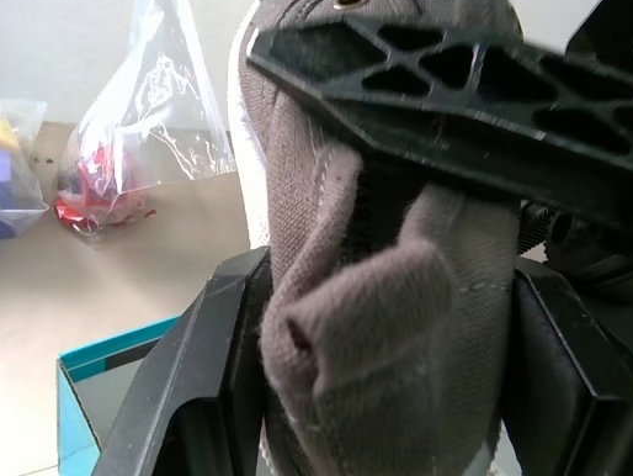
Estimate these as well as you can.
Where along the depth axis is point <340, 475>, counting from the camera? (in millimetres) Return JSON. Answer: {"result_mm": 66}
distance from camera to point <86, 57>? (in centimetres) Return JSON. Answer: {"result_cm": 42.4}
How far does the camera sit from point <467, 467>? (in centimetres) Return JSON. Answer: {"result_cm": 7.3}
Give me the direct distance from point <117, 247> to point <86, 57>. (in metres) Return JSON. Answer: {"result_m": 0.171}
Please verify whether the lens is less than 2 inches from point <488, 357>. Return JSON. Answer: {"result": false}
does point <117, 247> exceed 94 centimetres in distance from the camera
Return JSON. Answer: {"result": false}
